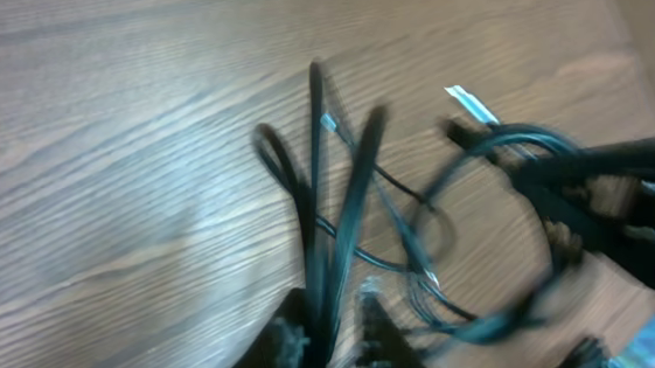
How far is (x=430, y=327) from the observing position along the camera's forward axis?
1.446ft

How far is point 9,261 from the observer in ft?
0.991

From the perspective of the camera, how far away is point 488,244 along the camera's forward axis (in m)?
0.490

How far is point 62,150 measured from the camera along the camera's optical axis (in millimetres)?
324

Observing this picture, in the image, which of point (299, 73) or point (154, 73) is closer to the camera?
point (154, 73)

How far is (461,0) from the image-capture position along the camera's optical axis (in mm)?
531

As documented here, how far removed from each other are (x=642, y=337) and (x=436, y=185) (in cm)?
72.4

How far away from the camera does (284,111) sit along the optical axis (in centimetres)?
40.5

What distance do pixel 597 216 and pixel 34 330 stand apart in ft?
1.289

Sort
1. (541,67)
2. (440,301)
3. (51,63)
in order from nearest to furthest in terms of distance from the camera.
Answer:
1. (51,63)
2. (440,301)
3. (541,67)

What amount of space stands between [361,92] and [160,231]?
10.33 inches

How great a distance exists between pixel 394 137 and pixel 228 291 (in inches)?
9.93

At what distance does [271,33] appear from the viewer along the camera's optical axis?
411mm

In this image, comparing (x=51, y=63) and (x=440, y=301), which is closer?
(x=51, y=63)

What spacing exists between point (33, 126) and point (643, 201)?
1.379 feet

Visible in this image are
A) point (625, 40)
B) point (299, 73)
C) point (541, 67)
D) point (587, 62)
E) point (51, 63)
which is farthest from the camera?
point (625, 40)

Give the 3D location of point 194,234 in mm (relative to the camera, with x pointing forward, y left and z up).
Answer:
(356, 123, -46)

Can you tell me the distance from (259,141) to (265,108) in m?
0.037

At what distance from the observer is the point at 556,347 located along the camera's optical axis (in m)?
0.513

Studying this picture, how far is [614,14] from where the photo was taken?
2.233ft

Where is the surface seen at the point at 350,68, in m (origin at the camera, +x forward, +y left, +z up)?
(0.444, -0.028, 0.136)

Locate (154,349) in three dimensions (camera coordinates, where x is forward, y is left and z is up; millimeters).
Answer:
(332, 149, -143)

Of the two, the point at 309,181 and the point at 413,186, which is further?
the point at 413,186
